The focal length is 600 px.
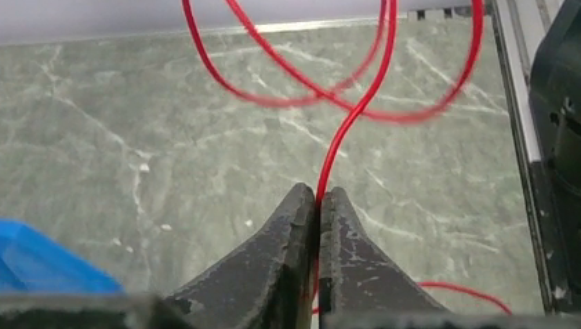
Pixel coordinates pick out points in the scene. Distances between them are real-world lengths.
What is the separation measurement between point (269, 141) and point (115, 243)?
5.96 inches

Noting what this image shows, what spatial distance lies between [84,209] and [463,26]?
15.66 inches

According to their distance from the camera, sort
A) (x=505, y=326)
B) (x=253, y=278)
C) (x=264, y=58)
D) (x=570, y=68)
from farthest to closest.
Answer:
1. (x=264, y=58)
2. (x=570, y=68)
3. (x=253, y=278)
4. (x=505, y=326)

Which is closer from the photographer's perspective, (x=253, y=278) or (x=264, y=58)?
(x=253, y=278)

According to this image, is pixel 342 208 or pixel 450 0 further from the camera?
pixel 450 0

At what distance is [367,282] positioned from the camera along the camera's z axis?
88 millimetres

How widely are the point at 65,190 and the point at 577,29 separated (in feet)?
1.413

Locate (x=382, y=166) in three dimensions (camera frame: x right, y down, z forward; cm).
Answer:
(7.7, 0.1, 48.6)

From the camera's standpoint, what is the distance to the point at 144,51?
664 millimetres

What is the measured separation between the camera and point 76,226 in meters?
0.509

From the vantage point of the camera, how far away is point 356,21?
655 millimetres

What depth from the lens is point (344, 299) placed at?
0.081m

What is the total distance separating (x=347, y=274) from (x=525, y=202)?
386 mm

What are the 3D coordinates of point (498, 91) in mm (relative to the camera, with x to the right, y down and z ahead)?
(188, -65, 518)

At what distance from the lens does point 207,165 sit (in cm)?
52.5

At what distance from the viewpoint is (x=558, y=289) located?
382mm

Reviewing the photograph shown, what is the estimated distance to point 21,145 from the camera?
0.591 metres

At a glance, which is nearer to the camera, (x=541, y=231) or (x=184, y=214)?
(x=541, y=231)

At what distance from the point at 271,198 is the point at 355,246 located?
385mm

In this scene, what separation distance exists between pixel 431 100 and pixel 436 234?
14.6 cm

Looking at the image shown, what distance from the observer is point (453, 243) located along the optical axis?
16.67 inches

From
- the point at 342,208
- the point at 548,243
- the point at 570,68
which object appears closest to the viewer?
the point at 342,208

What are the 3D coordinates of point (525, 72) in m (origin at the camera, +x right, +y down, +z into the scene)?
(0.216, -0.084, 0.527)
